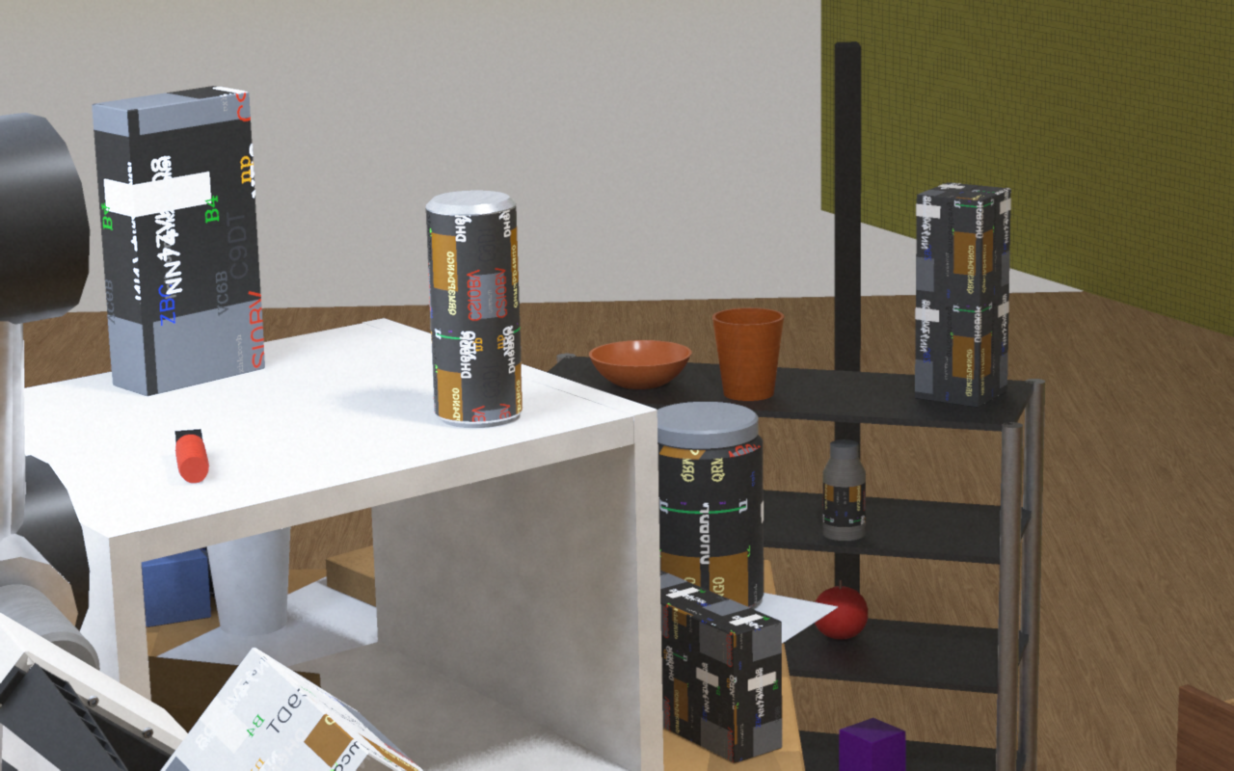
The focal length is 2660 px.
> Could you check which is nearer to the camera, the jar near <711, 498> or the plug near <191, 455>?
the plug
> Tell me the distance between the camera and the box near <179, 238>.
1.65 m
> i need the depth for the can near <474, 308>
1.55 m
